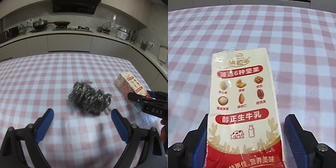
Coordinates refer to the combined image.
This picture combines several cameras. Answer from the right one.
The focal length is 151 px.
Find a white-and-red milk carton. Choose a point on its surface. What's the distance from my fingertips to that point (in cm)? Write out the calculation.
Where the fingertips would meet: pixel (250, 119), depth ≈ 12.9 cm
White-and-red milk carton: pixel (245, 105), depth ≈ 9.8 cm
Forward = object depth - fingertip depth = 9.8 - 12.9 = -3.1 cm
Right of the fingertips ≈ -0.3 cm
Down from the fingertips ≈ -1.8 cm
Straight-line distance = sqrt(forward^2 + right^2 + down^2) = sqrt((-3.1)^2 + (-0.3)^2 + (-1.8)^2) = 3.6 cm
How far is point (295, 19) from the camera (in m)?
0.218
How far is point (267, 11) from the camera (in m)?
0.239
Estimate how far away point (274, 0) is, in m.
1.253
